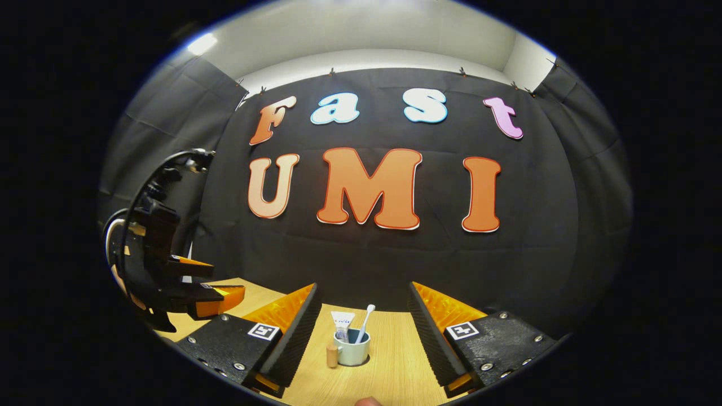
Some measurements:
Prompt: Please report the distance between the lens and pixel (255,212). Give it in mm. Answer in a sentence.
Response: The camera is separated from pixel (255,212) by 754 millimeters.

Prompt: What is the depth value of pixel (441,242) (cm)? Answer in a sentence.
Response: From the lens, pixel (441,242) is about 58.7 centimeters away.

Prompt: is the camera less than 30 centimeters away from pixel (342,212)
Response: no

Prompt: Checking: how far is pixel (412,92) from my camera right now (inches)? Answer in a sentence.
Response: The camera is separated from pixel (412,92) by 25.8 inches.

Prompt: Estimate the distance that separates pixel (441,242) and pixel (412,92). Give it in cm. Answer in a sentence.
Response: Pixel (412,92) lies at a distance from pixel (441,242) of about 76.8 centimeters.

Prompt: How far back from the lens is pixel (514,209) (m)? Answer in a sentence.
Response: Along the camera's viewing axis, pixel (514,209) is 0.524 meters out.

